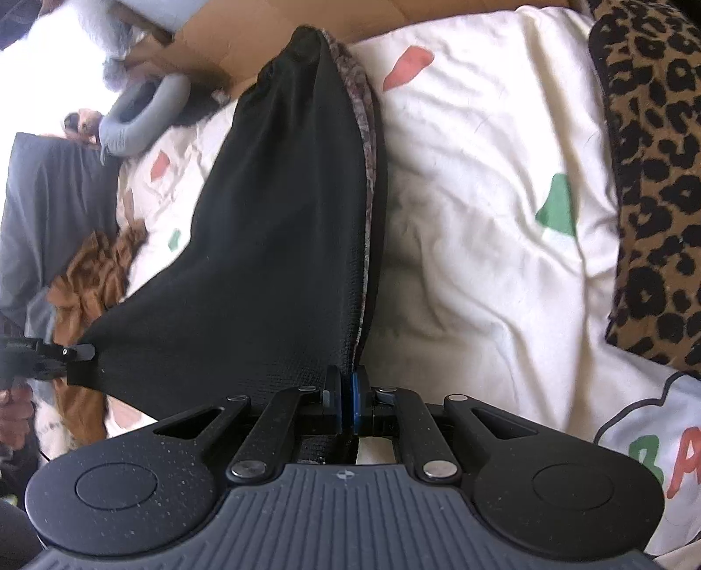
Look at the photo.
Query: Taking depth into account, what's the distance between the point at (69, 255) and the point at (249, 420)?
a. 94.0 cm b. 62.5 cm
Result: a
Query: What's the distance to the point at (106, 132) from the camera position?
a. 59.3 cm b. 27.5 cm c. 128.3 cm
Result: a
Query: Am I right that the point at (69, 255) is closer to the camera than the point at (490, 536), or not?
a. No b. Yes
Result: a
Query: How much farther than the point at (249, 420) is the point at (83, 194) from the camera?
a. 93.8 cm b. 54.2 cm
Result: b
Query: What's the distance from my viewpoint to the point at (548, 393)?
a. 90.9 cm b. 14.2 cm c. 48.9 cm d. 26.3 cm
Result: b
